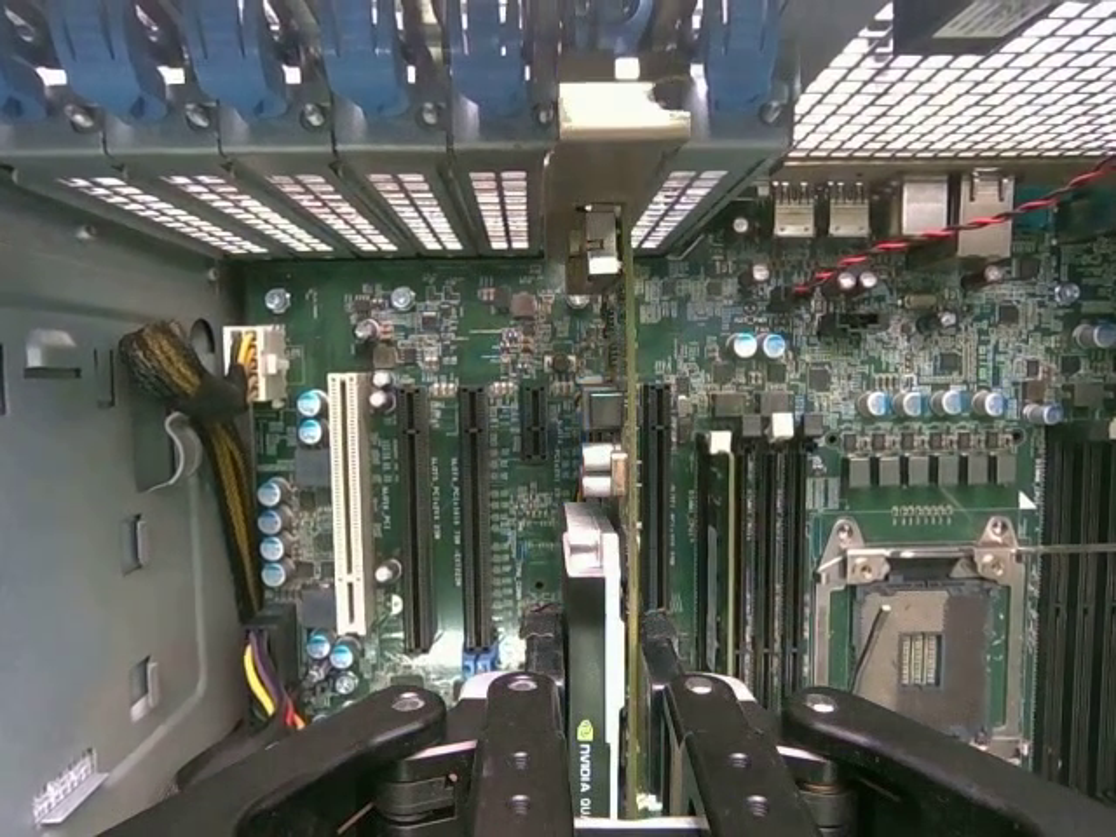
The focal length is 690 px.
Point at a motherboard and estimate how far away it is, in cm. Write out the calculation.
Position in the image: (846, 435)
Edges: (260, 488), (1048, 488)
Span in pixels = 1048 - 260 = 788 px
Real span ≈ 27.3 cm
Distance = focal length * real span / span in pixels = 690 * 27.3 / 788 = 23.9 cm
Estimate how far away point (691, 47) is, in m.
0.117
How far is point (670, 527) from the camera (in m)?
0.236
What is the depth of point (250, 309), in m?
0.229
